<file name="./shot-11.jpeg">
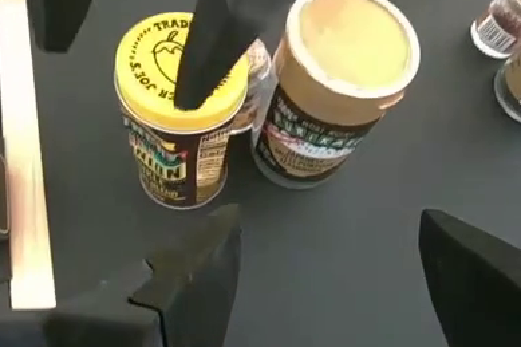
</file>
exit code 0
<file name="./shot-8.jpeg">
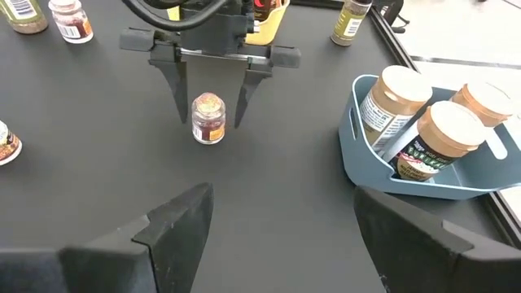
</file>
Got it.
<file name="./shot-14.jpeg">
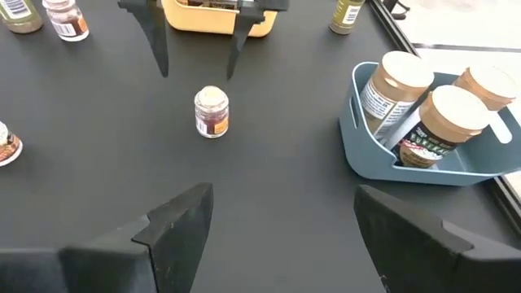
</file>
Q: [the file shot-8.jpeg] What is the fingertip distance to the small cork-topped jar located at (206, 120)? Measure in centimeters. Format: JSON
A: {"result_cm": 21}
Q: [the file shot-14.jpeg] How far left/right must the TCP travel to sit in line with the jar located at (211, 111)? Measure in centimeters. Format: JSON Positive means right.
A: {"right_cm": -7}
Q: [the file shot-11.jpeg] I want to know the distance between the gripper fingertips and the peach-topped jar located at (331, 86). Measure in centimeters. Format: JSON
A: {"result_cm": 7}
